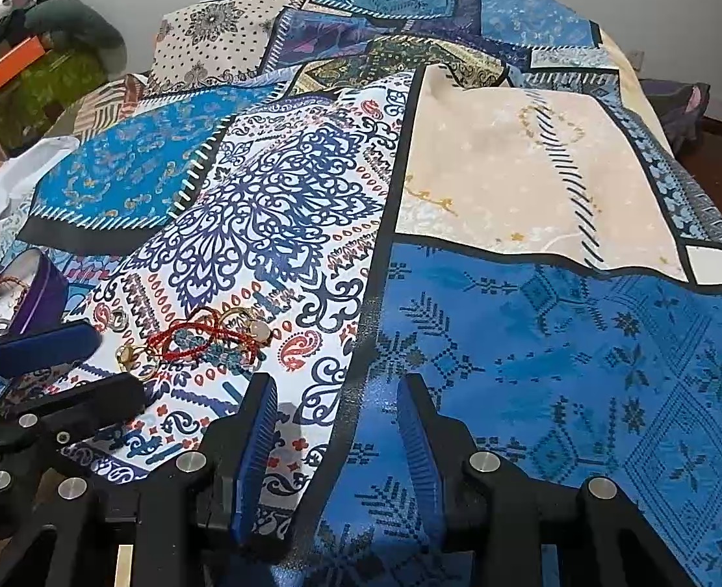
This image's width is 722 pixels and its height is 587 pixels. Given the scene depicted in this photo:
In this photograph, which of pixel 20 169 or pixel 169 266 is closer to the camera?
pixel 169 266

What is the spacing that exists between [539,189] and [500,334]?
0.11 m

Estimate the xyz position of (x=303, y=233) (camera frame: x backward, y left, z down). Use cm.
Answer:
(-18.0, 2.6, -2.7)

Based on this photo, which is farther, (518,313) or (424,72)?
(424,72)

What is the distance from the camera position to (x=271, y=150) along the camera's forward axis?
21.4cm

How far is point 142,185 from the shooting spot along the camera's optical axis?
11.45 inches

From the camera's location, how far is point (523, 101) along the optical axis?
273mm

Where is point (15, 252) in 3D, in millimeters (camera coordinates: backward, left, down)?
(-262, 310, -36)

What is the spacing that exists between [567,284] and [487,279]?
3.8 centimetres

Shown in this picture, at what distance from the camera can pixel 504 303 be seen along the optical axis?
15.1 cm

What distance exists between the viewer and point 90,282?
239 mm

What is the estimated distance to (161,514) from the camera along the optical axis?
0.192 ft

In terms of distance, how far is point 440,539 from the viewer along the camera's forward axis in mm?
67

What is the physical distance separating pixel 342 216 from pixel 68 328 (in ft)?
0.47

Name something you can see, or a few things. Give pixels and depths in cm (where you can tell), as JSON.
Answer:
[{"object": "patchwork bedspread", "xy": [538, 169], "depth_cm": 21.8}, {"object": "orange box", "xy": [12, 55]}]

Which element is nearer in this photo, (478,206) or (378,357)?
(378,357)

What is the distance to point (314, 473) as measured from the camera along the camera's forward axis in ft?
0.35

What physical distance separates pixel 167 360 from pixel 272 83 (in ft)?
1.26
